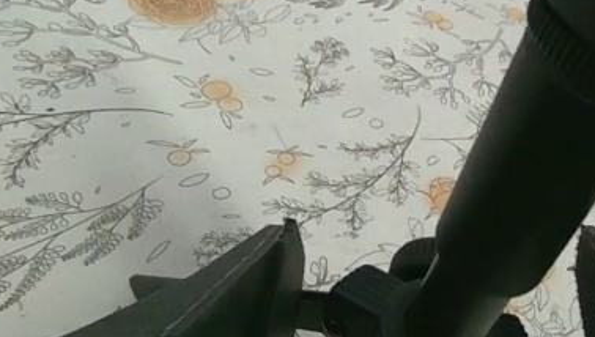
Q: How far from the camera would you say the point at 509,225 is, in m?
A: 0.090 m
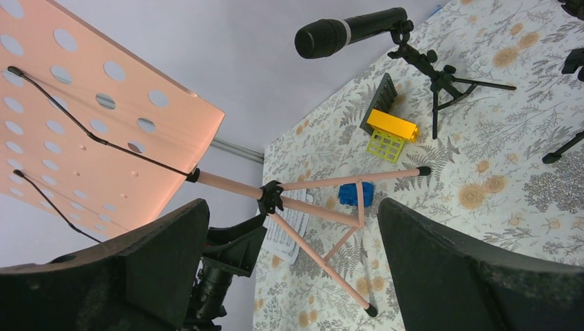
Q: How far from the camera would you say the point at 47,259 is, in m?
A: 0.726 m
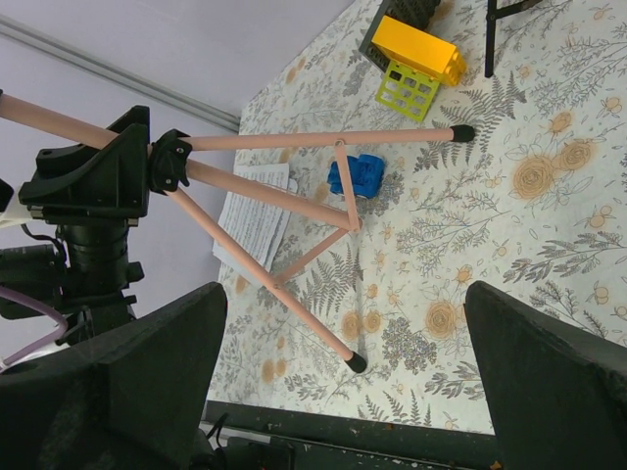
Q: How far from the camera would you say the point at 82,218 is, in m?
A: 0.391 m
